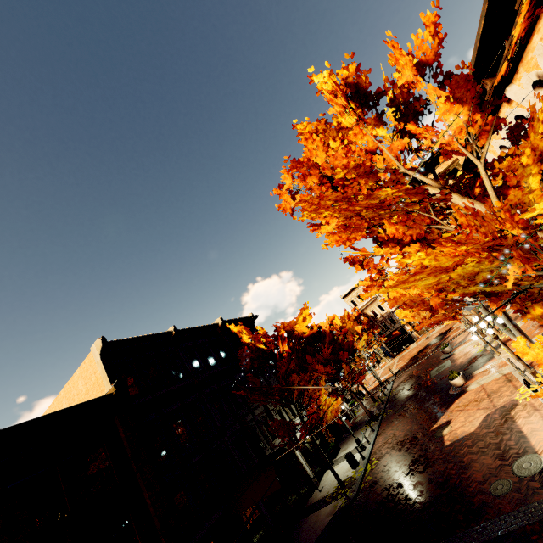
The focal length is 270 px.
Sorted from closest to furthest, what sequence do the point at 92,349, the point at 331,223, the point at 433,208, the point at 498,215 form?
the point at 498,215 → the point at 433,208 → the point at 331,223 → the point at 92,349

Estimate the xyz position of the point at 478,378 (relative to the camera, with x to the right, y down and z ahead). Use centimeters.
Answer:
(1271, 658, 1664)

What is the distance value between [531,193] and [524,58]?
5365 mm

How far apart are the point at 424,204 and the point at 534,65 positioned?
211 inches

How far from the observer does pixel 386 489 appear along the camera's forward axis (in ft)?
43.4

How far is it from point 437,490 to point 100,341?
17.4 meters

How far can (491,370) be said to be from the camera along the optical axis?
1645 cm

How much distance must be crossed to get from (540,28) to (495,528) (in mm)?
12563

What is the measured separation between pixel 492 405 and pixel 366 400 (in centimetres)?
2180

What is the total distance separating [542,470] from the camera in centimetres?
825

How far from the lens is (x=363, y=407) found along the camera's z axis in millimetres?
24375

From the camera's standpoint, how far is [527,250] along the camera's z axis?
3.49 m

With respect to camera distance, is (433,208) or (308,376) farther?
(308,376)

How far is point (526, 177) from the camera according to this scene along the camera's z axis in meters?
3.81

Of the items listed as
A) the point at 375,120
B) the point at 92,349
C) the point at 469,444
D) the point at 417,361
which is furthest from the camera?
the point at 417,361

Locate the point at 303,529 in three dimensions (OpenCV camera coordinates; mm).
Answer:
(1764, 14325, 15055)

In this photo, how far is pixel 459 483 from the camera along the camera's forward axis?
10.2m

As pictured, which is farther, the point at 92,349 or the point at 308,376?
the point at 308,376

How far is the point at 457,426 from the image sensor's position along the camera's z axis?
13.8m

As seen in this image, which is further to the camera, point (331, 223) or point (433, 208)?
point (331, 223)

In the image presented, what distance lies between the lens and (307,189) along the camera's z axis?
16.0 m

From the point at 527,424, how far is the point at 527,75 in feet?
39.0

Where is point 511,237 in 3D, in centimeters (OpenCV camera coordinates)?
(310, -43, 351)
